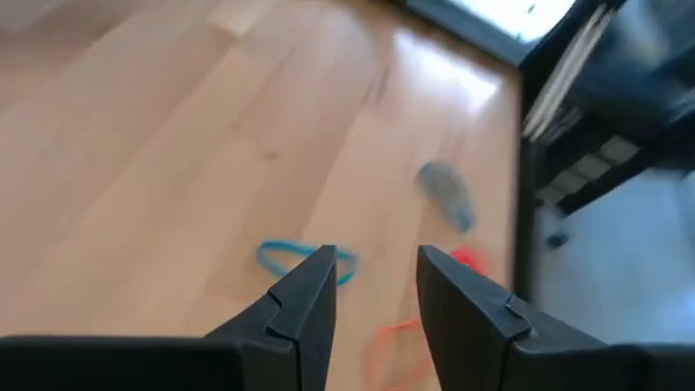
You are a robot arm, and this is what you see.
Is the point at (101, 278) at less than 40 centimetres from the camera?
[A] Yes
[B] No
[A] Yes
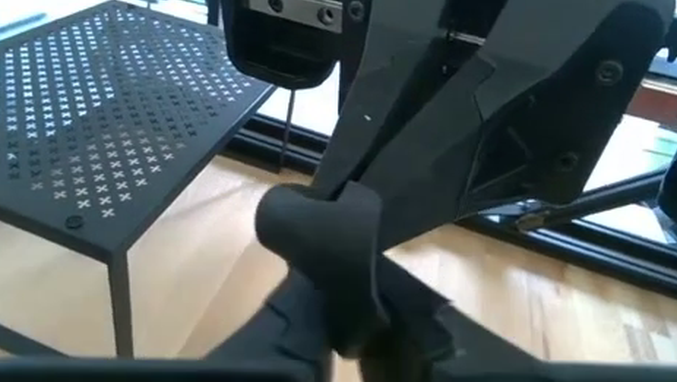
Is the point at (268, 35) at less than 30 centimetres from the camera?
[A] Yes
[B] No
[A] Yes
